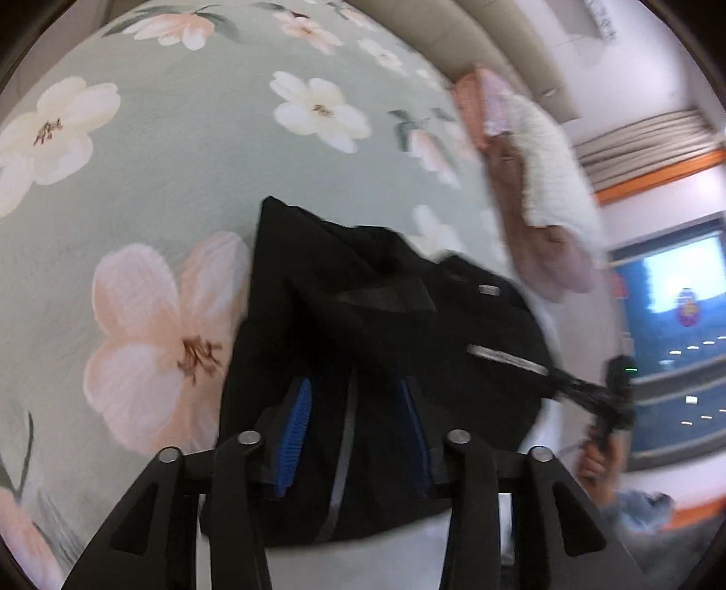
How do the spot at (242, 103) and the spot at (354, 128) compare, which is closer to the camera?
Should be the spot at (242, 103).
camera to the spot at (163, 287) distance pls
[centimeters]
18.9 centimetres, roughly.
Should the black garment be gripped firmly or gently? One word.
Gently
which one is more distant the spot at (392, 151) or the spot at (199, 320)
The spot at (392, 151) lies farther out.
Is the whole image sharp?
No, it is somewhat soft, with noticeable blur toward the right side.
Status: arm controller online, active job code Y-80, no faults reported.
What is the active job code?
It is Y-80.
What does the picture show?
A fisheye view shows a gripper over a black garment on a floral bed covering, with another gripper held by a hand at the right.
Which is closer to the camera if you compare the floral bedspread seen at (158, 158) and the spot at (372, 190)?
The floral bedspread seen at (158, 158) is closer.
